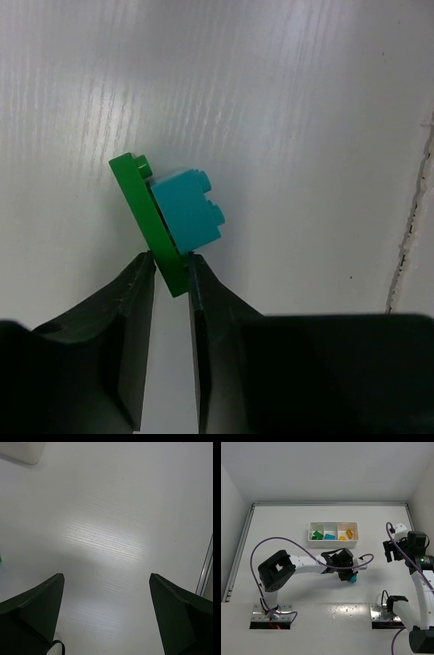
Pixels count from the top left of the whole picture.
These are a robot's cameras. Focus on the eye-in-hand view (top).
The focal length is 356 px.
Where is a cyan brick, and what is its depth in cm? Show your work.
Pixel: (187, 210)
Edges: (175, 174), (206, 243)
Size in pixels = sqrt((206 - 175)^2 + (243 - 174)^2) = 76 px
Physical size: about 3.1 cm
Depth = focal length * physical size / size in pixels = 356 * 3.1 / 76 = 14.5 cm
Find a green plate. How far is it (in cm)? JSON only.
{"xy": [136, 201], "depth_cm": 14.7}
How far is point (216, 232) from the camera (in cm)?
14.7
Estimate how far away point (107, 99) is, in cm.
16.3
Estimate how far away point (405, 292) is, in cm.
19.4
